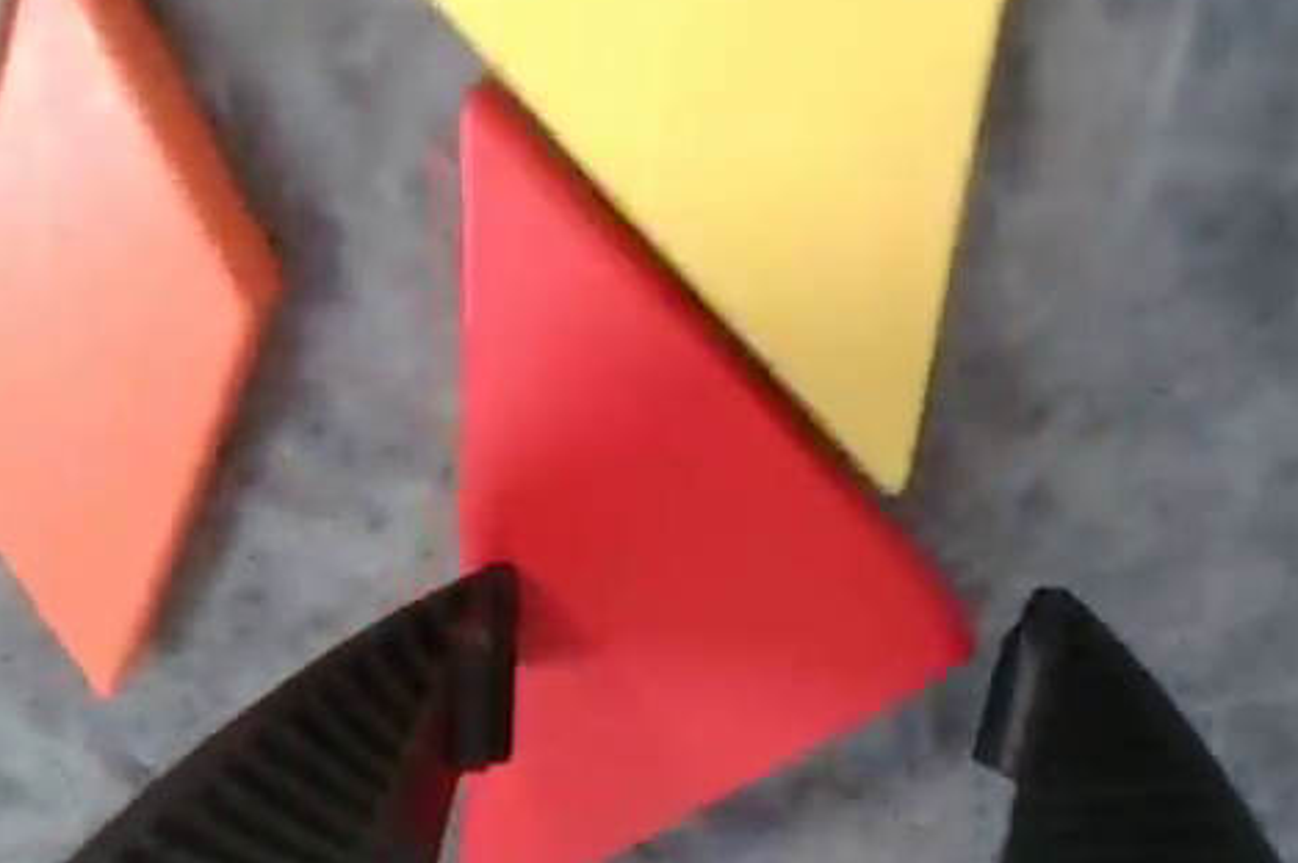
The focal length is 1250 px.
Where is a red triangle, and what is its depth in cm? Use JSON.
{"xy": [654, 571], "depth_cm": 11.5}
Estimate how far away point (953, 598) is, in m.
0.120
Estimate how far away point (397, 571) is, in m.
0.125
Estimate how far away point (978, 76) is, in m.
0.094
